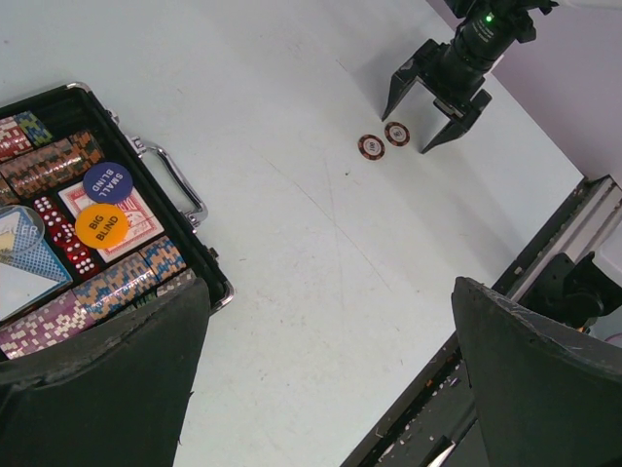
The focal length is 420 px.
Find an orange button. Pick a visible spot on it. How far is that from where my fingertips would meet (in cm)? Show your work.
Where the fingertips would meet: pixel (329, 285), depth ≈ 14.9 cm
Orange button: pixel (100, 224), depth ≈ 42.5 cm
Ahead = object depth − fingertip depth = 42.5 − 14.9 = 27.6 cm
Right of the fingertips ≈ -23.7 cm
Down from the fingertips ≈ -2.9 cm
Straight-line distance = √(ahead² + right² + down²) = √(27.6² + (-23.7)² + (-2.9)²) = 36.5 cm
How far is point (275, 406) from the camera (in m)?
0.451
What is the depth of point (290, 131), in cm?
56.5
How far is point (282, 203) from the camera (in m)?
0.529
